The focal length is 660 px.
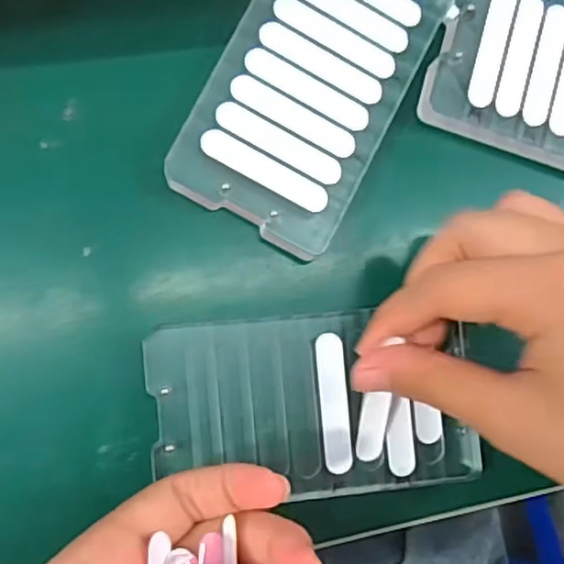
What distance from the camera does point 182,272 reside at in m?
0.249

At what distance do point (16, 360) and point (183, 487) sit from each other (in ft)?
0.267

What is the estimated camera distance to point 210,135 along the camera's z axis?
0.813 ft

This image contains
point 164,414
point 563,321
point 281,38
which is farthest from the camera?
point 281,38

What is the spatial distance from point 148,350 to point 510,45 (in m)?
0.188

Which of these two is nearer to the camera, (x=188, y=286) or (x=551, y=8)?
(x=188, y=286)

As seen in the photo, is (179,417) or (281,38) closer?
(179,417)

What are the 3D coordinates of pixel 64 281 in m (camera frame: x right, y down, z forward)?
(-0.081, 0.000, 0.242)

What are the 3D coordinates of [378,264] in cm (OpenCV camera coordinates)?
(3.8, -0.7, 26.6)

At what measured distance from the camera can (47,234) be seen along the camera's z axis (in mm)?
243

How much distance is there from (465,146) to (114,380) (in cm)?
17.5

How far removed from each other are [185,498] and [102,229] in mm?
105

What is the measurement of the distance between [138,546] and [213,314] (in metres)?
0.091

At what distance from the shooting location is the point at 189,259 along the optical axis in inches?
9.85

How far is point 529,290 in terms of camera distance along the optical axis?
18.5 centimetres

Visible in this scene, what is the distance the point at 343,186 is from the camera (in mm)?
257

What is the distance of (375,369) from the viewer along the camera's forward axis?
0.737ft

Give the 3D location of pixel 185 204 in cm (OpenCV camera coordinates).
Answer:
(-3.7, -2.9, 25.2)

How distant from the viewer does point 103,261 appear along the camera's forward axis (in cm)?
24.5

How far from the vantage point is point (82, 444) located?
0.770ft

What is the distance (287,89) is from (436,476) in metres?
0.158

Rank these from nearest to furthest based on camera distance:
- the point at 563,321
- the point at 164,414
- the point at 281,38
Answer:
the point at 563,321 < the point at 164,414 < the point at 281,38

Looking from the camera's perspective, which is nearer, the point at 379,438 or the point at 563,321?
the point at 563,321
